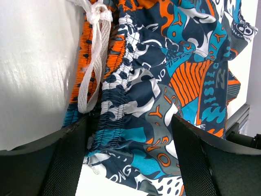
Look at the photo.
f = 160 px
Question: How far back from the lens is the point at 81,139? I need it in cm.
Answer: Close to 12.3 cm.

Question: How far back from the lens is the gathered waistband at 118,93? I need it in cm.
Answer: Close to 14.4 cm.

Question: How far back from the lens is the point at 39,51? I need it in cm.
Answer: Close to 12.5 cm.

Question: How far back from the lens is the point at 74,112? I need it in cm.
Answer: Close to 13.4 cm.

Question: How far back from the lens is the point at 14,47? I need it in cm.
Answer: Close to 11.4 cm.

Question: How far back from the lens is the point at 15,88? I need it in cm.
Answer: Close to 11.8 cm.

